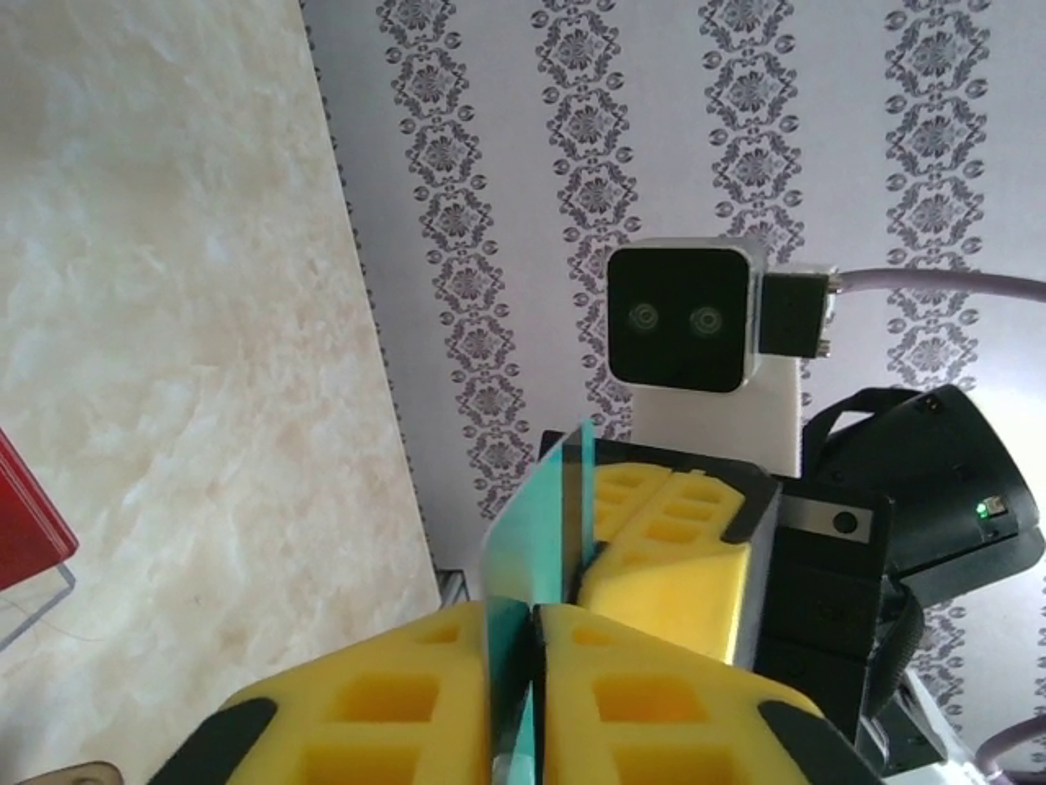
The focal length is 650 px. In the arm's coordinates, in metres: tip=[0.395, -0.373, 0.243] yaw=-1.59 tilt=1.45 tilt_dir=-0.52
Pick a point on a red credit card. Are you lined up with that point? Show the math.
Red credit card: at (38, 540)
Spot straight below the gripper: left of the image
Gap right in the image ~ 0.040 m
Gap up in the image ~ 0.044 m
Image right, in the arm's axes = (cos(yaw), sin(yaw)) = (cos(-1.59), sin(-1.59)) = (-0.019, -1.000)
Image up, in the arm's axes = (-sin(yaw), cos(yaw)) = (1.000, -0.019)
Move = gap right * image right + gap up * image up = 0.040 * (-0.019, -1.000) + 0.044 * (1.000, -0.019) = (0.043, -0.041) m
Target = tip + move = (0.395, -0.373) + (0.043, -0.041) = (0.438, -0.414) m
Distance to move = sqrt(0.043**2 + (-0.041)**2) = 0.059 m
Lined up (within 0.02 m)? 0.059 >= 0.02, so no
